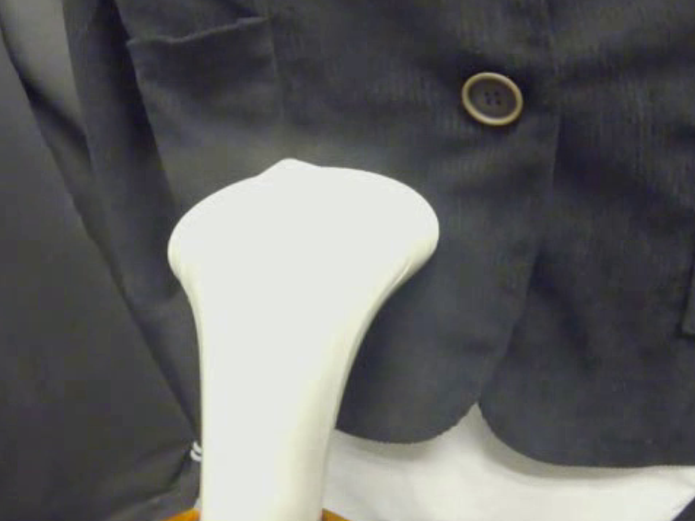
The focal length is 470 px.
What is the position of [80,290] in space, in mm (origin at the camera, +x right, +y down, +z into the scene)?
(-510, 53, 802)

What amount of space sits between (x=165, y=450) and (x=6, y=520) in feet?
1.673

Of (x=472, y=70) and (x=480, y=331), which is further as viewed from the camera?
(x=480, y=331)

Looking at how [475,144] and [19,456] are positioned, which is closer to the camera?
[475,144]

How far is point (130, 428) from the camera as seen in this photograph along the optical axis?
0.996 m

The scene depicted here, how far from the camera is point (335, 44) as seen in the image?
0.542 feet

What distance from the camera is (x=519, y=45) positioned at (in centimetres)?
14.6

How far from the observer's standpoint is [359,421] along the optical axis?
223 mm

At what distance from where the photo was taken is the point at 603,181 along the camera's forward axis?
0.162 metres

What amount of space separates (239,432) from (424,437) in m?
0.128

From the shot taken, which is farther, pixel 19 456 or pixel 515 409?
pixel 19 456

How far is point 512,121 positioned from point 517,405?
15.4cm

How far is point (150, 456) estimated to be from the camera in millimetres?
1076

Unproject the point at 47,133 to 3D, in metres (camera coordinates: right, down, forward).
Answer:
(-0.499, -0.279, 0.667)

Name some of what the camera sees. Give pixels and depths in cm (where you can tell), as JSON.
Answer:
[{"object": "dark grey corduroy jacket", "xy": [601, 205], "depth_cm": 16.7}, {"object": "slim white plastic garment steamer", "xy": [273, 437]}]

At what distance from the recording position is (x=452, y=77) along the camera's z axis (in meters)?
0.160

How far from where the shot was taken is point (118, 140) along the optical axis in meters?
0.262

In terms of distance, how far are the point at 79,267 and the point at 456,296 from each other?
0.815m
